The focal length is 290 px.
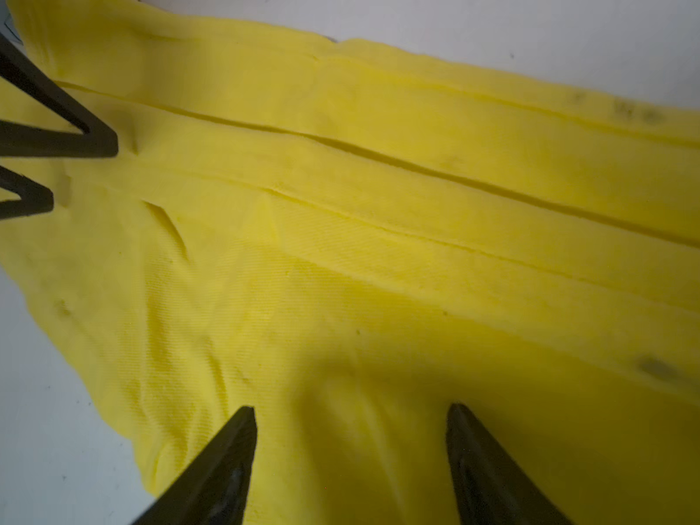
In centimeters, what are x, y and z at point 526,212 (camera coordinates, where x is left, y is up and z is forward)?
(-6.3, 1.7, 10.7)

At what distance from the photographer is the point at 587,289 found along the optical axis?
0.10 metres

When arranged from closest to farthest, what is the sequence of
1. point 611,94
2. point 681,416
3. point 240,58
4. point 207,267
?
point 681,416
point 611,94
point 207,267
point 240,58

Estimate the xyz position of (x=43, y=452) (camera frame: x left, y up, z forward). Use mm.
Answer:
(174, -100, 164)

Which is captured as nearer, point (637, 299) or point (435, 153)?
point (637, 299)

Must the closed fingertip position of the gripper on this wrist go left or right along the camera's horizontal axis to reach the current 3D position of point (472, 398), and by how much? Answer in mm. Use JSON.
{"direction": "right", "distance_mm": 44}

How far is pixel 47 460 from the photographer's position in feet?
0.53

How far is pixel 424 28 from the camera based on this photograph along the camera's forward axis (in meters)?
0.14

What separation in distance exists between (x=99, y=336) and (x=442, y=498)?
183 millimetres

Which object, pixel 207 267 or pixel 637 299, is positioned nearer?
pixel 637 299

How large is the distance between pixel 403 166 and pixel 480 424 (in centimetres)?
9.2

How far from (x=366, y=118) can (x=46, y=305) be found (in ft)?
0.74

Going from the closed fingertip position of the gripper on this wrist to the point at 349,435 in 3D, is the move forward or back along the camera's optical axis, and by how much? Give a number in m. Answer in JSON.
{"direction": "forward", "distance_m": 0.020}

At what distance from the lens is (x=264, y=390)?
0.12 meters

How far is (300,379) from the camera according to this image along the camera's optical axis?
0.399 ft

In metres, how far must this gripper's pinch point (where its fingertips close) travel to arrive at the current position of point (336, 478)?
0.03

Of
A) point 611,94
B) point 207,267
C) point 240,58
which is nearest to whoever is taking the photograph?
point 611,94

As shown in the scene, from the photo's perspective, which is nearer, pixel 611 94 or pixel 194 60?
pixel 611 94

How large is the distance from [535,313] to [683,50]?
0.10 m

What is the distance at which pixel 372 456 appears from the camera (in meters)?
0.11

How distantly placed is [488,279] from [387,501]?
8.2 centimetres

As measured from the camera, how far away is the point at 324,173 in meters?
0.13

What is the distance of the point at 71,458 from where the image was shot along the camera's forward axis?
0.16m

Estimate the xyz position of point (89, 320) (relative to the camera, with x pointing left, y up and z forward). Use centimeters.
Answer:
(14.9, -3.1, 16.6)

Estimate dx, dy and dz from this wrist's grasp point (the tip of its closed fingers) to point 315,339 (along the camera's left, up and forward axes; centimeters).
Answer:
(1.3, 2.0, 2.6)

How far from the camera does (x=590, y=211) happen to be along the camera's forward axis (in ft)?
0.34
